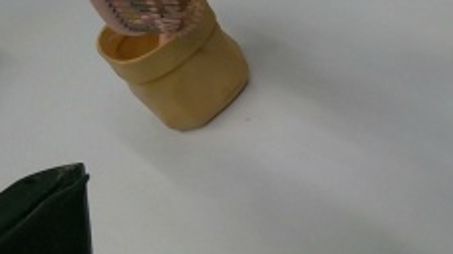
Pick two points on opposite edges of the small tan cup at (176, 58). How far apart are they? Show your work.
True size ≈ 7.0 cm
Edge pixels: (134, 92), (218, 25)
Size in pixels = √((218 - 134)² + (92 - 25)²) = 107 px
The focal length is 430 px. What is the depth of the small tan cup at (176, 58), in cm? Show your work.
Distance from the camera = focal length · true size / size in pixels = 430 · 7.0 / 107 = 28.1 cm
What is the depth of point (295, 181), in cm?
26.9
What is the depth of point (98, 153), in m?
0.335
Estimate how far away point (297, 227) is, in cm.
25.2
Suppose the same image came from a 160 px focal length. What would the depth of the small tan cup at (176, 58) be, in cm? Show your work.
Distance from the camera = focal length · true size / size in pixels = 160 · 7.0 / 107 = 10.5 cm
